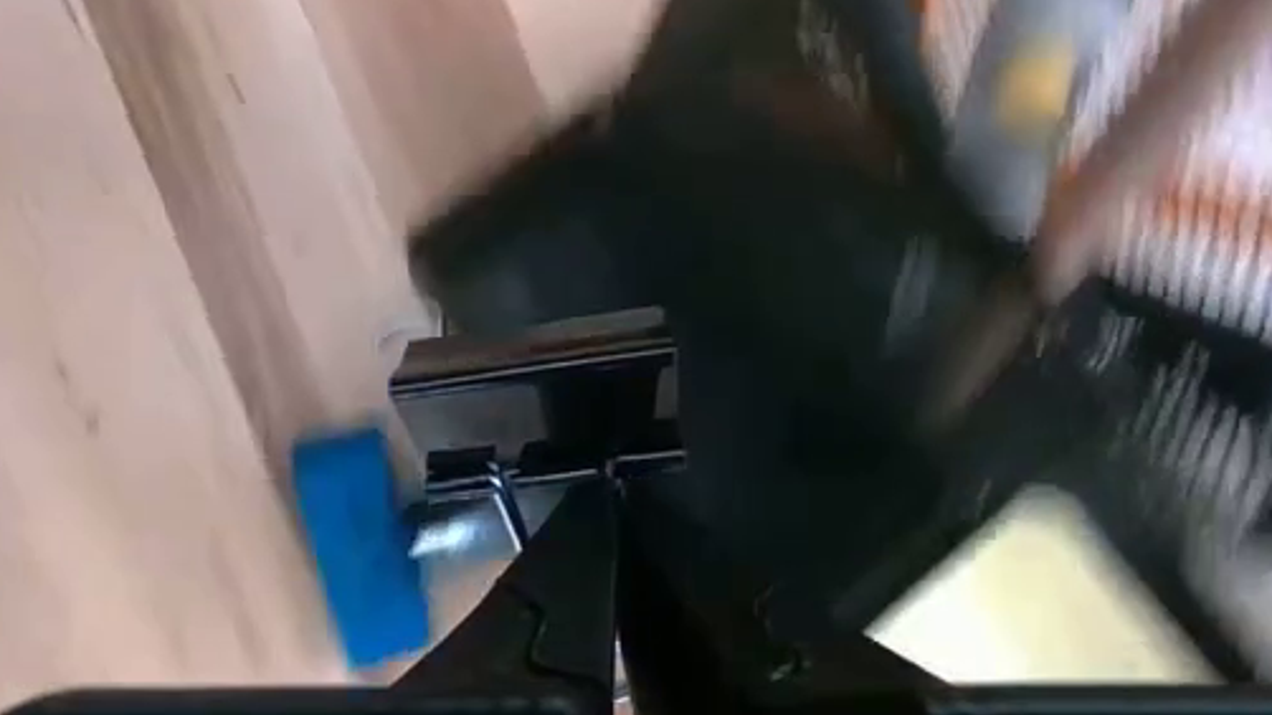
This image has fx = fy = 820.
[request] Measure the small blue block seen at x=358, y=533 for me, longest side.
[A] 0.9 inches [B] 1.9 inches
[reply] [B]
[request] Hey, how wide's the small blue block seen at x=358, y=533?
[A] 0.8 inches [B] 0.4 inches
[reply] [A]
